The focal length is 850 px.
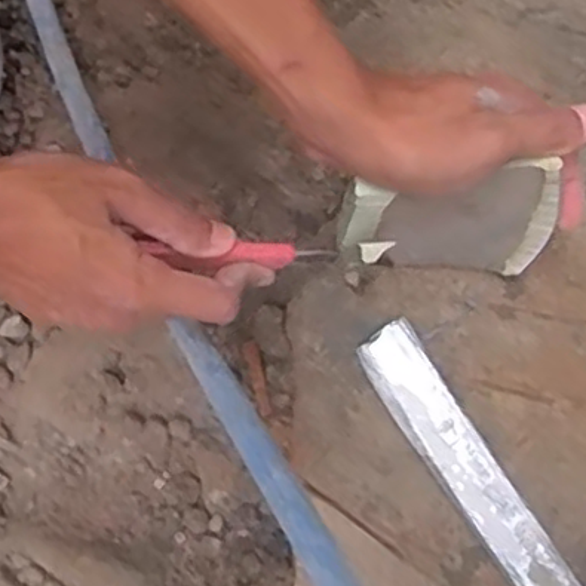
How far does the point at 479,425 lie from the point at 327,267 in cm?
12.1

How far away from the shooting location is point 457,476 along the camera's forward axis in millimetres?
446

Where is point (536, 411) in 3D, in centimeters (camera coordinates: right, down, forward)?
(13.5, 6.6, 47.4)

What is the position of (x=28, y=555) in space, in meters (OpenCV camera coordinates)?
(-0.164, 0.163, 0.529)

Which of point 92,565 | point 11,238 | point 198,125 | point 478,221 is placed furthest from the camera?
point 198,125

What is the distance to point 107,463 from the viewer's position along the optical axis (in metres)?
0.544

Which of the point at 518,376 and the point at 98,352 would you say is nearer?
the point at 518,376

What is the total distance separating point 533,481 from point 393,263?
0.141 metres

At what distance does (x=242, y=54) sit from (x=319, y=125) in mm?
46

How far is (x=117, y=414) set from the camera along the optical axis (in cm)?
54.8

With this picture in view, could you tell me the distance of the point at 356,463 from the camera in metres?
0.461

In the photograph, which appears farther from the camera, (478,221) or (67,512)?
(67,512)

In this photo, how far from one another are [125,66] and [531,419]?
37.7 cm

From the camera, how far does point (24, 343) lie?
22.06 inches

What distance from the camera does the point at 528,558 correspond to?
438mm

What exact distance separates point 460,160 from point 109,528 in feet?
1.047

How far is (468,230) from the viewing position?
45.3 centimetres

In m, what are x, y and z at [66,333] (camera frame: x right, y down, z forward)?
(-0.149, 0.026, 0.556)

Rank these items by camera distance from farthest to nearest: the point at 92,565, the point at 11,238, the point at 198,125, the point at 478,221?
the point at 198,125, the point at 92,565, the point at 478,221, the point at 11,238

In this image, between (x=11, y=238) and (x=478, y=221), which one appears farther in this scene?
(x=478, y=221)

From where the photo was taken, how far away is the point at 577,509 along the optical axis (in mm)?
466

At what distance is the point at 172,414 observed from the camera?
545 mm

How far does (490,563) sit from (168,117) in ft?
1.153
